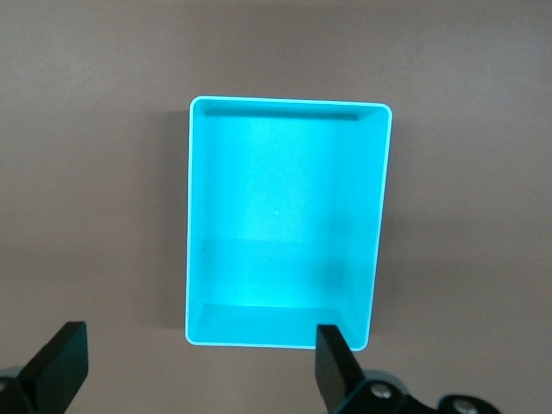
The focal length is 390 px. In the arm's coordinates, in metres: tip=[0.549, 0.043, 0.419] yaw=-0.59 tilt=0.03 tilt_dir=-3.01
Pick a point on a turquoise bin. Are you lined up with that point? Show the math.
Turquoise bin: at (287, 173)
Where the gripper would land: (228, 191)
Offset right in the image ≈ 0.086 m
Offset up in the image ≈ 0.025 m
Image right, in the arm's axes = (cos(yaw), sin(yaw)) = (cos(-0.59), sin(-0.59)) = (0.831, -0.556)
Image up, in the arm's axes = (-sin(yaw), cos(yaw)) = (0.556, 0.831)
Move = offset right × image right + offset up × image up = 0.086 × (0.831, -0.556) + 0.025 × (0.556, 0.831) = (0.085, -0.027) m
Goal = tip + move = (0.549, 0.043) + (0.085, -0.027) = (0.634, 0.016) m
Length of the move = √(0.085² + (-0.027)²) = 0.089 m
Lined up (within 0.02 m)? 0.089 ≥ 0.02, so no
